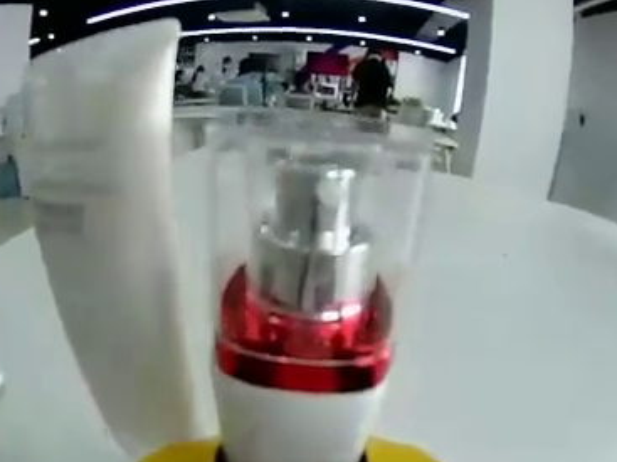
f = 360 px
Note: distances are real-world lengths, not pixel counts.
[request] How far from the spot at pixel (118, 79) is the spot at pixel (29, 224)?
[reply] roughly 3.06 metres
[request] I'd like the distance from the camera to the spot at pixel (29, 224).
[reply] roughly 2.19 metres
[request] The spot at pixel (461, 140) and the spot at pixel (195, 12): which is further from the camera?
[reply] the spot at pixel (195, 12)
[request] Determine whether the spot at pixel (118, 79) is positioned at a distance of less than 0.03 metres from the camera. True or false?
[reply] false
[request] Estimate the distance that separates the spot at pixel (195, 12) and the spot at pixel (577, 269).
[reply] roughly 6.11 metres
